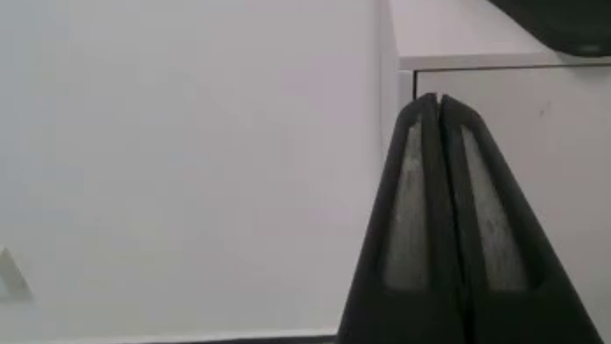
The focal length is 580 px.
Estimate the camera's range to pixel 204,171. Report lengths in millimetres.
About 626 millimetres.
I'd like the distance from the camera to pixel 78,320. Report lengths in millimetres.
About 794 millimetres.
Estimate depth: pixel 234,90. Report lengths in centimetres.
About 56.0 centimetres.
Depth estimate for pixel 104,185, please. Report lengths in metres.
About 0.643 metres.
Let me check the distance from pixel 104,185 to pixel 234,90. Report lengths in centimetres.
About 18.9 centimetres.
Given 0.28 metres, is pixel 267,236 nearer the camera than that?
No.
